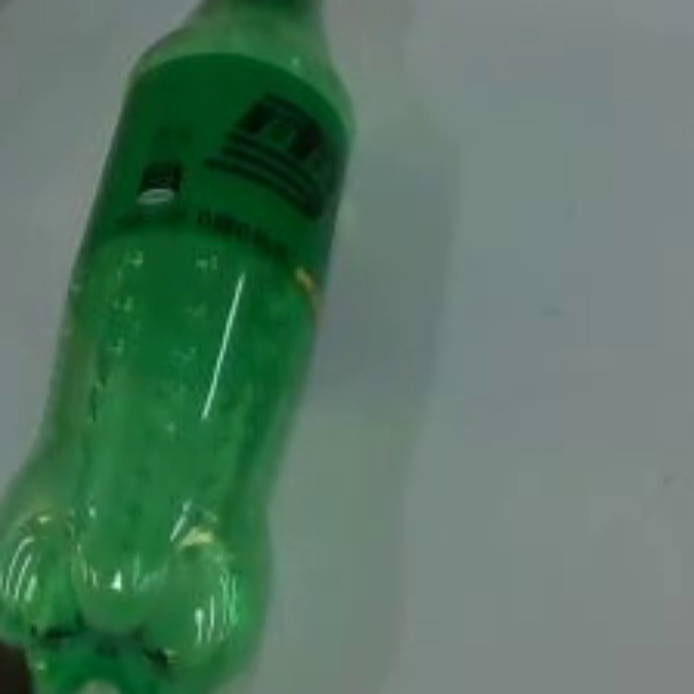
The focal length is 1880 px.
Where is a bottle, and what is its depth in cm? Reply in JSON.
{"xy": [128, 546], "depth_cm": 40.0}
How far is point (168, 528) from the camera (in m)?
0.405
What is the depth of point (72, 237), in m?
0.515
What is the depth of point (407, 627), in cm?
43.5
